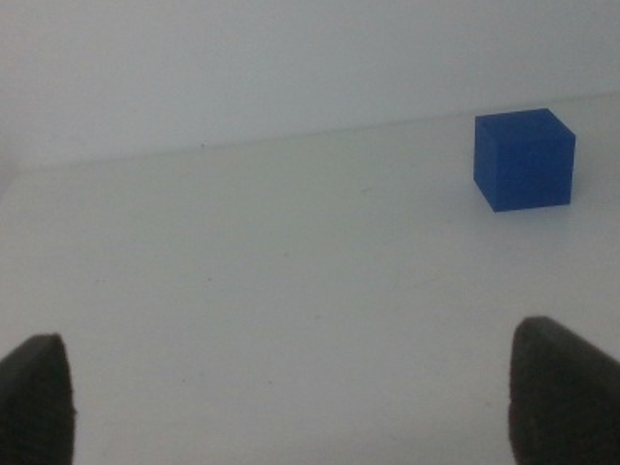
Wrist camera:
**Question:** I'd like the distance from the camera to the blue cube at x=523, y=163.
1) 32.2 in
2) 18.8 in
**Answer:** 2

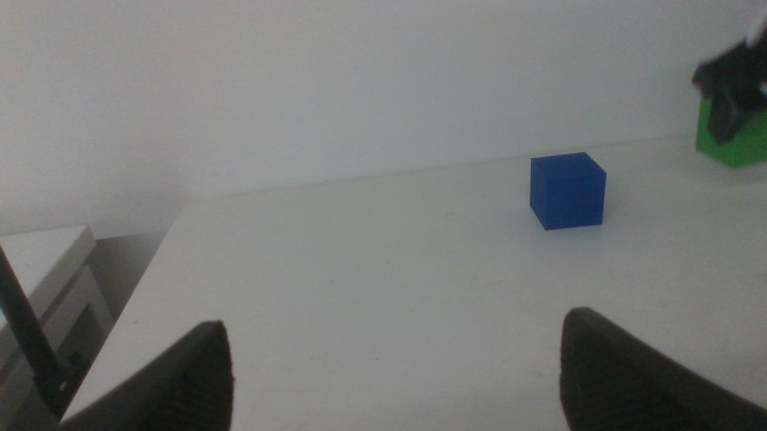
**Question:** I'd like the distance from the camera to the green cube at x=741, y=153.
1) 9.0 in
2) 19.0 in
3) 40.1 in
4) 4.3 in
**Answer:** 2

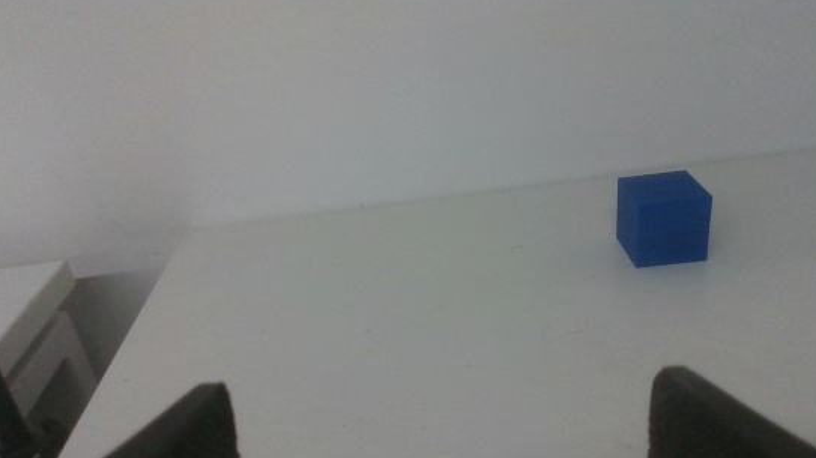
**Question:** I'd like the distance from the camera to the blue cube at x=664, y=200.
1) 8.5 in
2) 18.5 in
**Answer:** 2

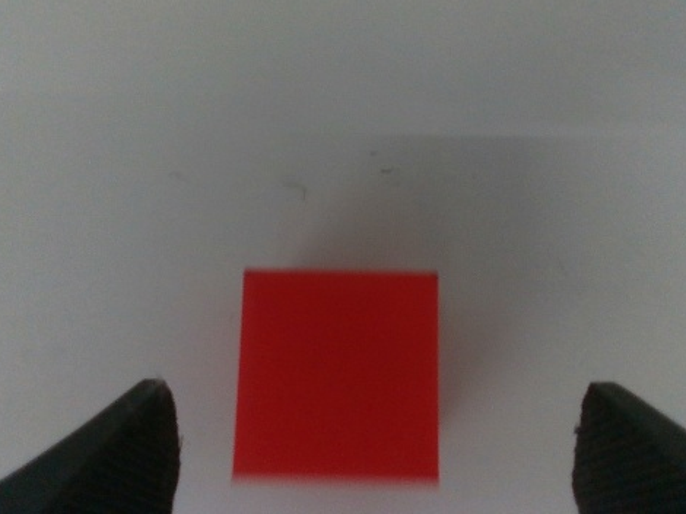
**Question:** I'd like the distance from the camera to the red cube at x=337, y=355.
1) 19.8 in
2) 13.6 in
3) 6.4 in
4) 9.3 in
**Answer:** 3

